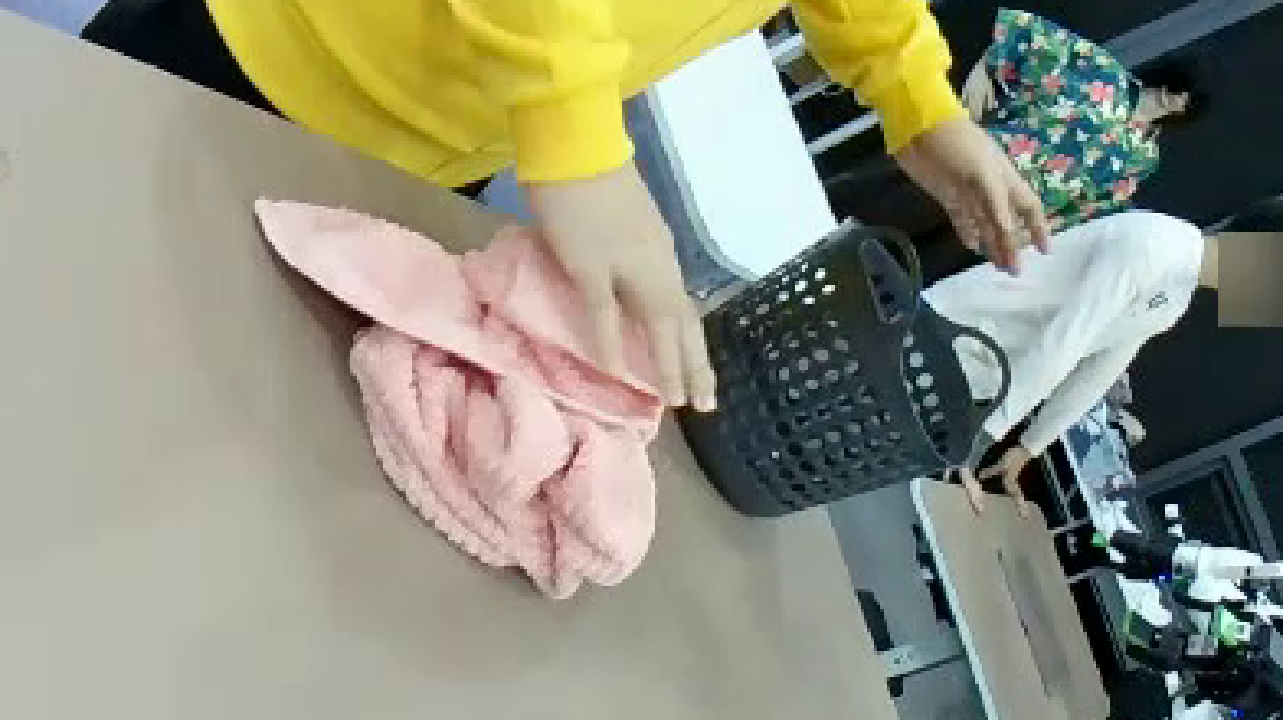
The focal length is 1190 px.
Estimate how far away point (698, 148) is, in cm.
136.9
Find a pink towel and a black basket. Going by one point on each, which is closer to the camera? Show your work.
Pink towel: pixel (505, 433), depth: about 69.1 cm
Black basket: pixel (846, 394), depth: about 94.4 cm
Compare the depths: 69.1 < 94.4
Answer: pink towel
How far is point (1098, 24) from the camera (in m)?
4.723
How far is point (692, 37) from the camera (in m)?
0.791
